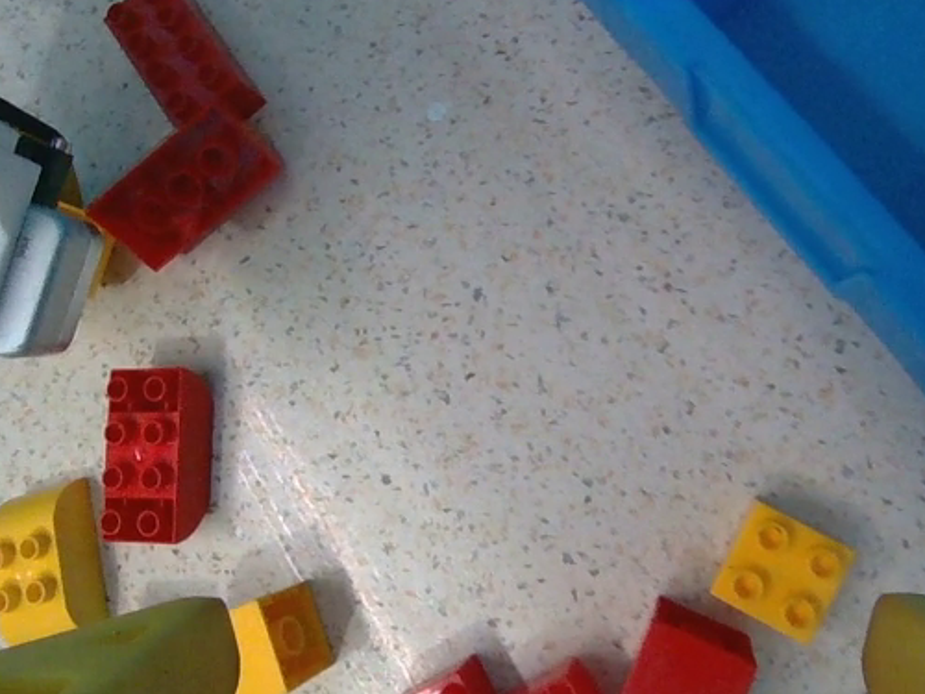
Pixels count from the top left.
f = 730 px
> Camera's-eye view: which sideways move, right or left, would risk hitting the small red lego at (178, 52)?
1. left 2. right
1. left
> If the small red lego at (178, 52) were moved to the opposite side of the gripper, would it then be to the right of the gripper from the camera's view?
1. no 2. yes
2. yes
